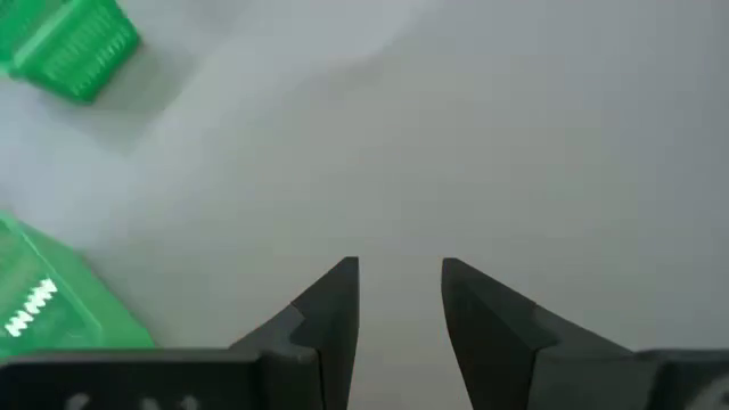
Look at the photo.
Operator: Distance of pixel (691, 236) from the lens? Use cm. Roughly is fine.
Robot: 23 centimetres
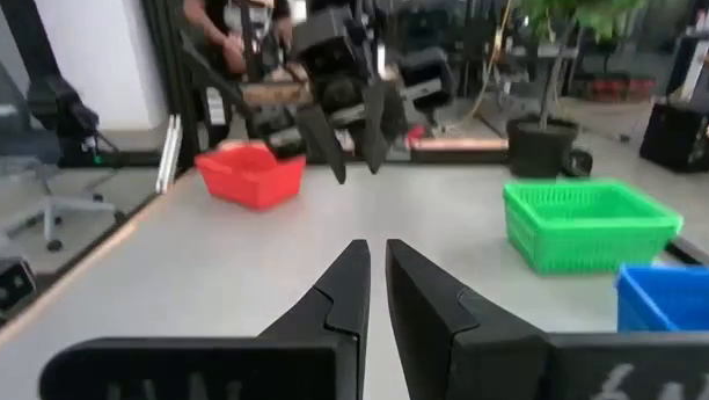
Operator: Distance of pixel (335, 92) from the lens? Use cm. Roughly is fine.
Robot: 34 centimetres
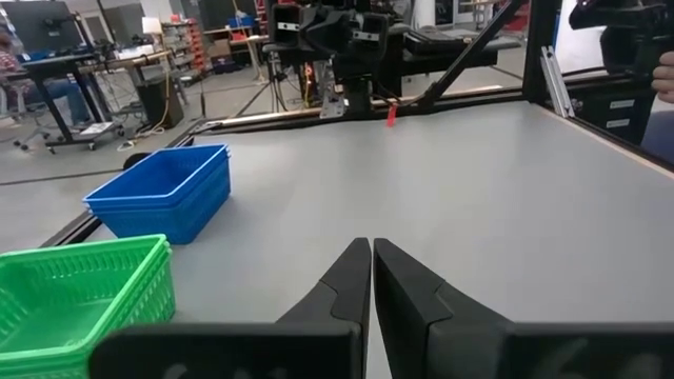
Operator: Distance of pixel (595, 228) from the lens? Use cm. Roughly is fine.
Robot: 33 centimetres
